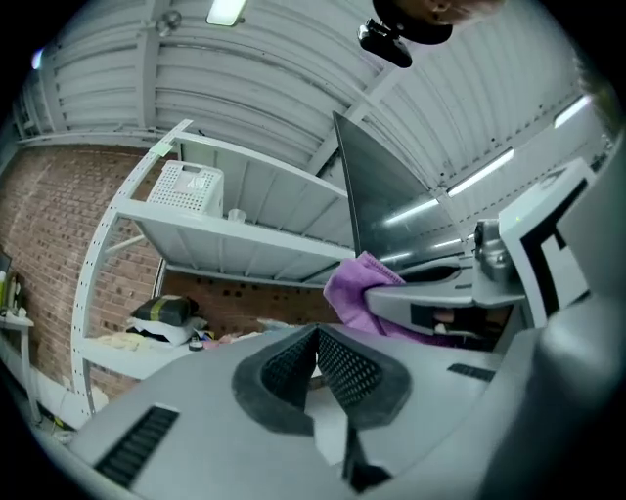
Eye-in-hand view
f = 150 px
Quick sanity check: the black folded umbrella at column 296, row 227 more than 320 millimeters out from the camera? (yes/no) not visible
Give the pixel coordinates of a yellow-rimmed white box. not in the image
Say whether the TV screen sits closer to the lens than point column 347, row 221 does. (yes/no) yes
Where in the image can you see any cloth? column 345, row 289
